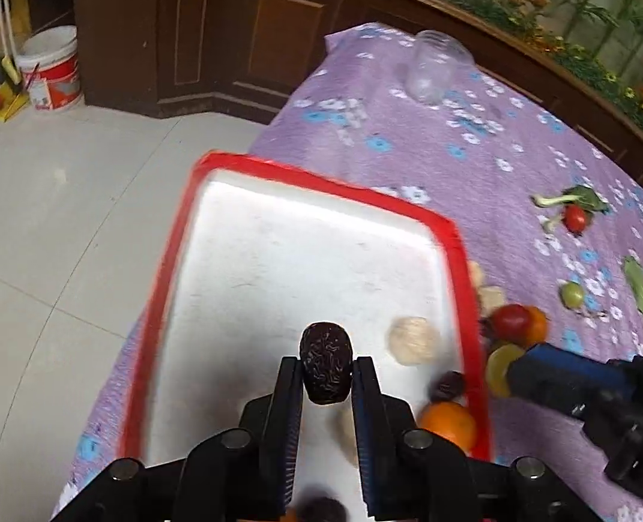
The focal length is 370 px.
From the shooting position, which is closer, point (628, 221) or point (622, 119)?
point (628, 221)

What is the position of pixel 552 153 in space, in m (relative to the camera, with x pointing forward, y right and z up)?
(0.503, 0.377, 0.179)

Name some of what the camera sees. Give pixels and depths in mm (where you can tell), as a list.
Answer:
- pale round cake (413, 340): 223 mm
- small green fruit (573, 294): 308 mm
- red-rimmed tray (318, 183): 264 mm
- clear jar (434, 66)
- purple flowered cloth (513, 162): 436 mm
- dark wrinkled date (325, 364): 115 mm

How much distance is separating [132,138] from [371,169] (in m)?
1.325

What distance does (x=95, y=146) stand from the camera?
124.3cm

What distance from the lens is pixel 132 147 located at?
1280 millimetres

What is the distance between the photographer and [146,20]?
1010mm

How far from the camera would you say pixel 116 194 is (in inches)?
45.28

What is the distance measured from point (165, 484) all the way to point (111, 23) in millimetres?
1545

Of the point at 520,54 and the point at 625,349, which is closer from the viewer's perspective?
the point at 625,349

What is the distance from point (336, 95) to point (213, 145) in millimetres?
1128

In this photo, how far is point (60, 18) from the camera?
1.206 m

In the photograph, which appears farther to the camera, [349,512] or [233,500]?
[349,512]

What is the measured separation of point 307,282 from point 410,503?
0.187 m

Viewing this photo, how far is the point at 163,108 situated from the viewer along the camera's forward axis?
1363 mm

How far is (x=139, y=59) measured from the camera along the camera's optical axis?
3.799 ft

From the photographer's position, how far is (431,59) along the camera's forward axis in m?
0.396

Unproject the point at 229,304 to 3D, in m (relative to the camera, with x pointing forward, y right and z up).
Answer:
(0.220, -0.057, -0.026)
